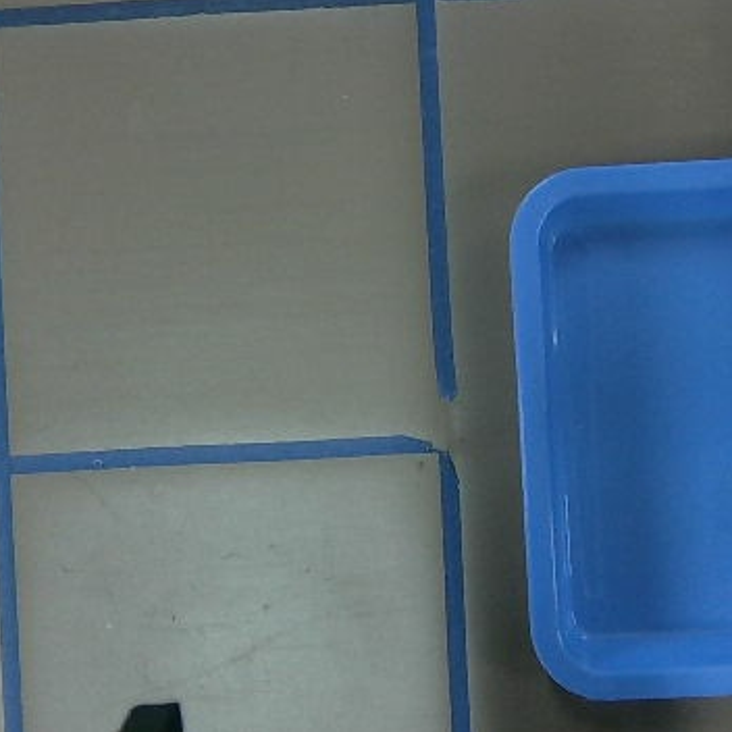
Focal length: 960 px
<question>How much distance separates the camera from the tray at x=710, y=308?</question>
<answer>About 0.509 metres.</answer>
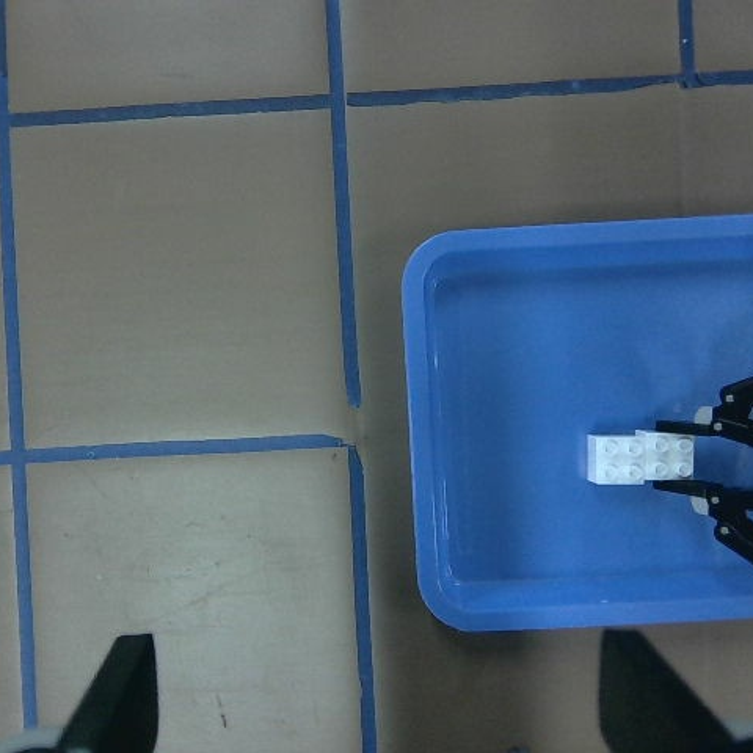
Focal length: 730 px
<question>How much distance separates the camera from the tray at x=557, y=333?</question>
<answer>About 0.510 metres.</answer>
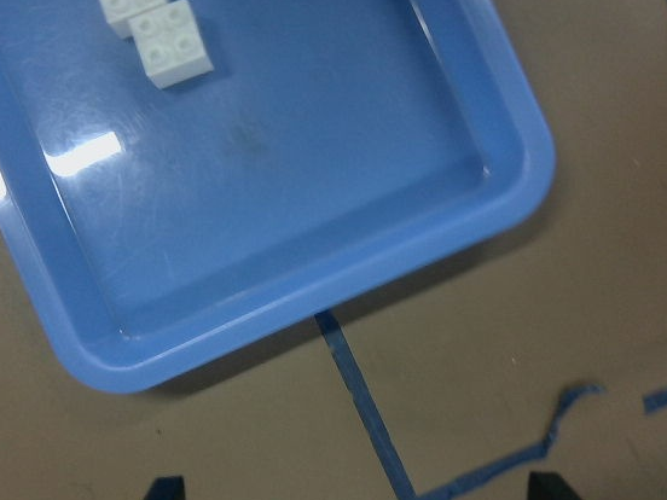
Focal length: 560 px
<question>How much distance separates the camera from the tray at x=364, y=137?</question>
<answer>About 0.303 metres.</answer>
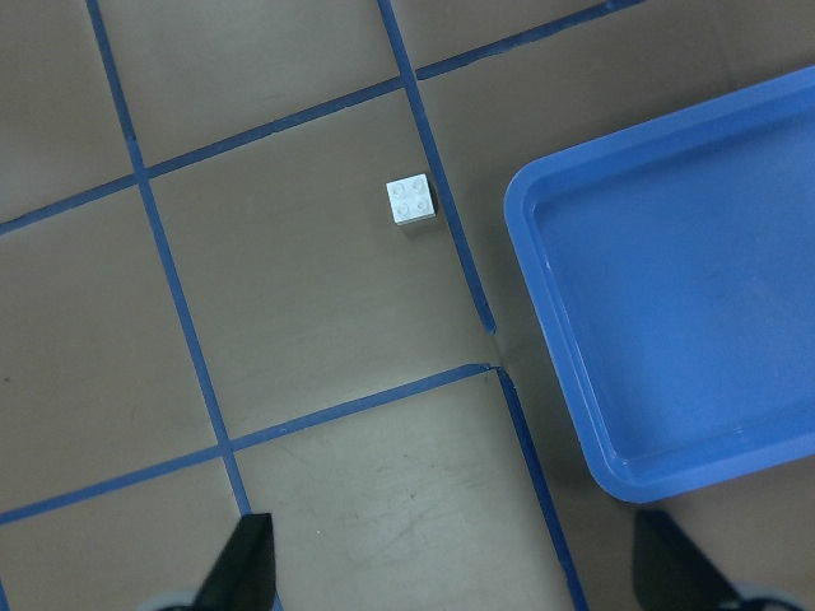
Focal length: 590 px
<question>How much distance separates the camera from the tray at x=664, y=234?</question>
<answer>About 0.435 metres.</answer>
